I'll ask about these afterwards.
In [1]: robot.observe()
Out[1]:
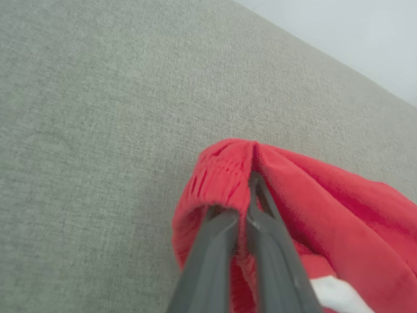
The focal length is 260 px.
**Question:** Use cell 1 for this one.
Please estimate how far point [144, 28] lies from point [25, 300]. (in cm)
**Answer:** 18.7 centimetres

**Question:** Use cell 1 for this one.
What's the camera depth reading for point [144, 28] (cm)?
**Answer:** 20.6 centimetres

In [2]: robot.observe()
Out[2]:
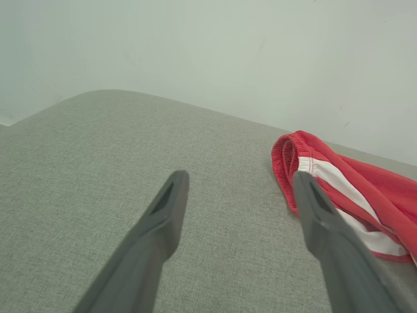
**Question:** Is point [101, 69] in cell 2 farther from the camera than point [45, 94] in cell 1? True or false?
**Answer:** true

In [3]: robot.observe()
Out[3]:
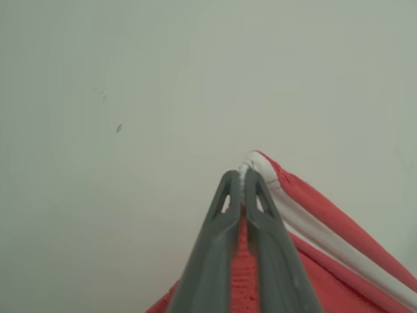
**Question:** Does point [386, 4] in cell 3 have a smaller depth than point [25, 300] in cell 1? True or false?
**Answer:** false

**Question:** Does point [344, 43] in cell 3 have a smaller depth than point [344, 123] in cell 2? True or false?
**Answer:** true

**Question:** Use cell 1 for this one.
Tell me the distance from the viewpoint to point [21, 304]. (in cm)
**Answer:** 10.8 centimetres

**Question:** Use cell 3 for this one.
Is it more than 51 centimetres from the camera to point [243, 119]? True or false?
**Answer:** false

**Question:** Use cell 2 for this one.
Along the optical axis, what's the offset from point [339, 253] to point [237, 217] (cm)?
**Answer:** 19.5 centimetres

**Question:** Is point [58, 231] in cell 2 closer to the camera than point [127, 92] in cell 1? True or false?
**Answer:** false

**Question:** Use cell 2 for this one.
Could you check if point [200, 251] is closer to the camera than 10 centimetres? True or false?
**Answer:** false

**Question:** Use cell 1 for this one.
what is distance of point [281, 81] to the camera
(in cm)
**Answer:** 25.8 centimetres

